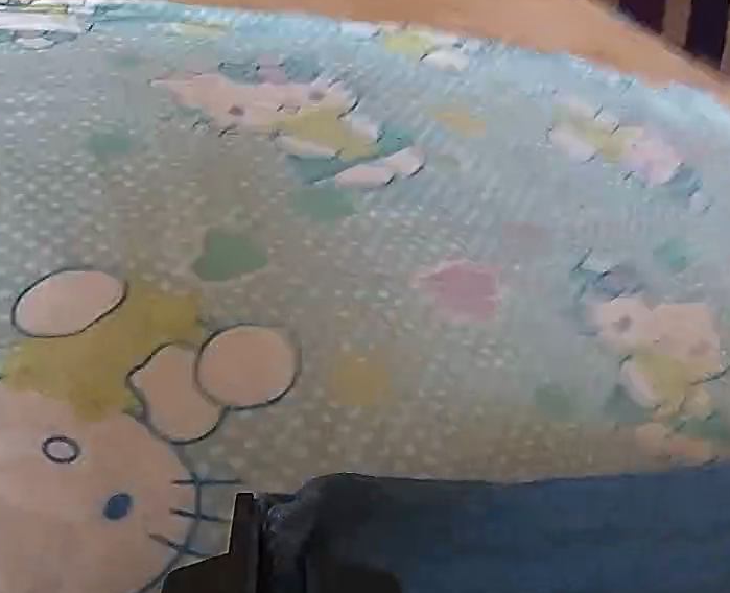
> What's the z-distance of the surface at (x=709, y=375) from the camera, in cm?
I'd say 25.3 centimeters.
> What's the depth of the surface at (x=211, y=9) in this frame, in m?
About 0.334 meters.
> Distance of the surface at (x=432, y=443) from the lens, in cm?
Roughly 18.2 centimeters.
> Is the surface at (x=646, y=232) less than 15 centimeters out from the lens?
no
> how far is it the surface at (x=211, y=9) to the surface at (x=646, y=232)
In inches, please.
It comes to 10.5 inches.
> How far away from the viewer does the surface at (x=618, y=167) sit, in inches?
Around 14.0 inches.
